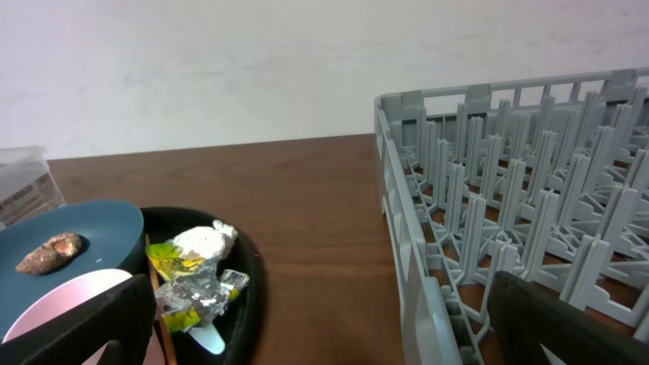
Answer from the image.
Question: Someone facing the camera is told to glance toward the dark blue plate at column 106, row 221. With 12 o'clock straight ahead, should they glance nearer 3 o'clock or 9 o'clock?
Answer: 3 o'clock

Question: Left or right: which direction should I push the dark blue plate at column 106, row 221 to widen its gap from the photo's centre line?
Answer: left

